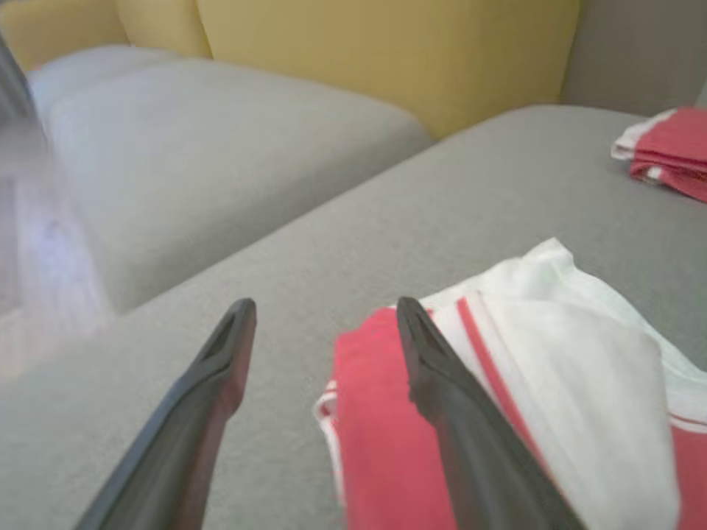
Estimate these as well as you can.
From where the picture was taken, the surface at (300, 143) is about 0.53m away.
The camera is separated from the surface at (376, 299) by 0.24m.
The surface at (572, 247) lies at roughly 0.26m from the camera.
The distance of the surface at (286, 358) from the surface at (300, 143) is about 0.39m.
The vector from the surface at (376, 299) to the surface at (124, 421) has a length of 0.17m.
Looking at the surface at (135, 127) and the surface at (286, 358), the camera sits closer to the surface at (286, 358).
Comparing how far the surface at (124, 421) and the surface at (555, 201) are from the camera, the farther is the surface at (555, 201).
